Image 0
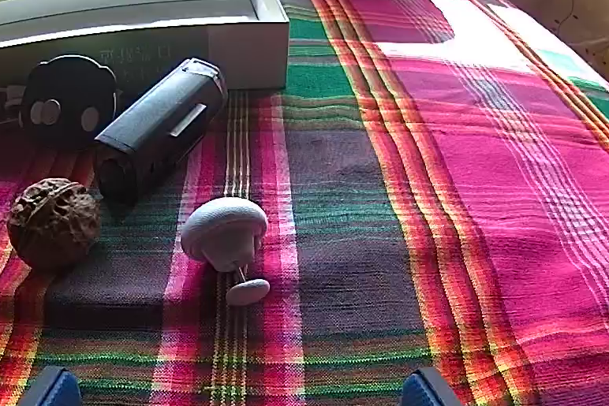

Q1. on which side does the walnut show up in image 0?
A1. left

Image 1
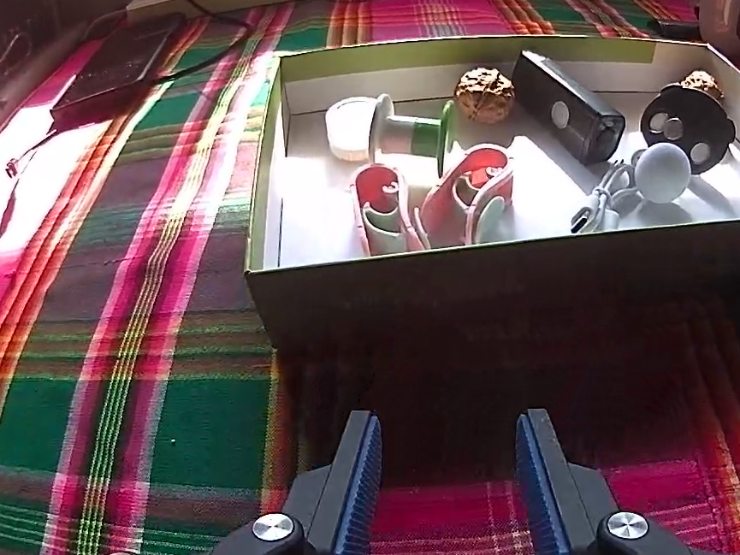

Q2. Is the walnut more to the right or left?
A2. right

